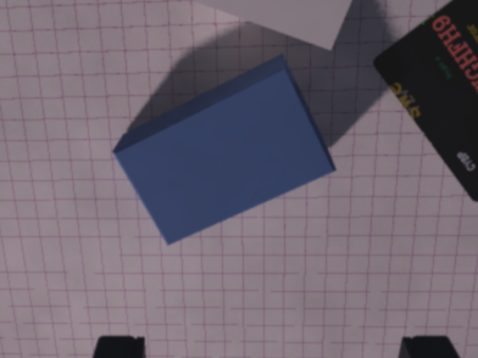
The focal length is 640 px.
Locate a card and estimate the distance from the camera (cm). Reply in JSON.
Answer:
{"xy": [477, 93], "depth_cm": 29.1}

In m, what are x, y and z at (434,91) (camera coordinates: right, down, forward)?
(0.086, -0.038, 0.291)

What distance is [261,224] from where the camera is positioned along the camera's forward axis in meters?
0.315

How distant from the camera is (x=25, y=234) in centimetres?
31.9

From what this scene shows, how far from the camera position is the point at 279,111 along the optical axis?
0.265m

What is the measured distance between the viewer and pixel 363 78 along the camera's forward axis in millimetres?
290

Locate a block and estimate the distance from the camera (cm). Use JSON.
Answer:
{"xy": [224, 151], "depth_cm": 27.1}

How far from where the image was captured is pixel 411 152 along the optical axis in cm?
30.1

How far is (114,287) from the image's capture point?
329mm

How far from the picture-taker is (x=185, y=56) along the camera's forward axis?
28.7cm

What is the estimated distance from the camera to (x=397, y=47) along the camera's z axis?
284mm
